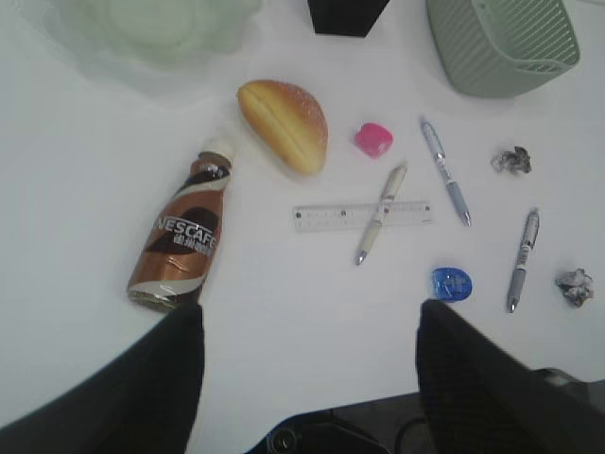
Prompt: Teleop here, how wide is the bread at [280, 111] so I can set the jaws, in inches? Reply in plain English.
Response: The width of the bread at [280, 111] is 2.5 inches.

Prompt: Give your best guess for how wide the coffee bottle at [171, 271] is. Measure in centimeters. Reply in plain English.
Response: The real-world width of the coffee bottle at [171, 271] is close to 5.4 centimeters.

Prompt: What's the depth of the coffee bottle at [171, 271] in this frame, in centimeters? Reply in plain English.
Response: The distance between the lens and the coffee bottle at [171, 271] is 36.7 centimeters.

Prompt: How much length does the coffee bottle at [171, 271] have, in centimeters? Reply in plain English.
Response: The object referred to as the coffee bottle at [171, 271] is roughly 16.4 centimeters long.

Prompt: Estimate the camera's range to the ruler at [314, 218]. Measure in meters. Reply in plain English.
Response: The range from the camera to the ruler at [314, 218] is 0.488 meters.

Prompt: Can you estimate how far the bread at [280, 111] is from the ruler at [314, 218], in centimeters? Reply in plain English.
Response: A straight line from the ruler at [314, 218] to the bread at [280, 111] would be 11.6 centimeters long.

